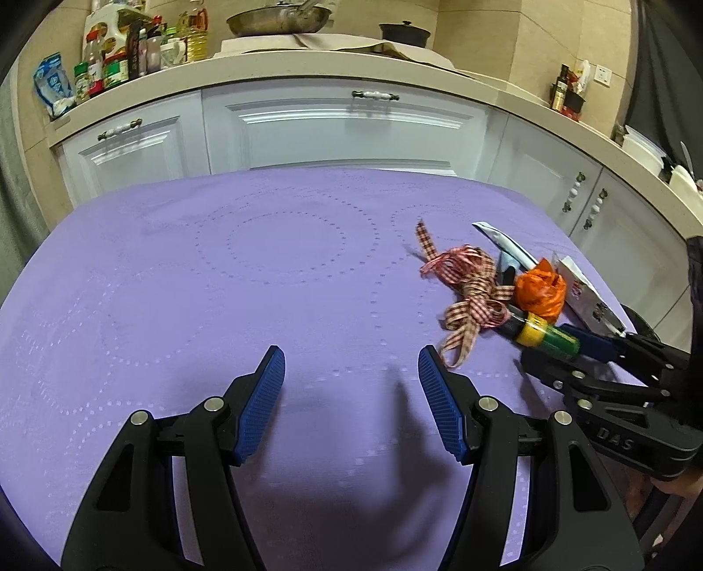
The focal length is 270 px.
What's the distance to pixel <316, 152> from the camera position?
(A) 59.4 centimeters (B) 86.1 centimeters (C) 41.0 centimeters (D) 28.3 centimeters
(A)
How far does pixel <413, 320> lie from the point of view of this shot?
(A) 31.9 centimeters (B) 17.3 centimeters
(B)
Give me the depth of pixel <223, 116>.
(A) 16.5 centimeters (B) 27.2 centimeters (C) 45.1 centimeters (D) 74.5 centimeters
(C)
Determine whether pixel <309, 223> is positioned farther from the camera than pixel <245, 390>.
(A) No (B) Yes
(B)
What depth does the camera see pixel <353, 455> at?
(A) 11.1 centimeters (B) 46.9 centimeters (C) 22.8 centimeters
(A)
I want to know how far pixel <563, 374> is from the camera.
(A) 11.2 centimeters (B) 2.5 centimeters (C) 5.2 centimeters (D) 1.1 centimeters
(A)
Pixel <245, 390> from pixel <316, 152>, distance?
(A) 113.0 centimeters (B) 62.2 centimeters (C) 34.3 centimeters
(B)
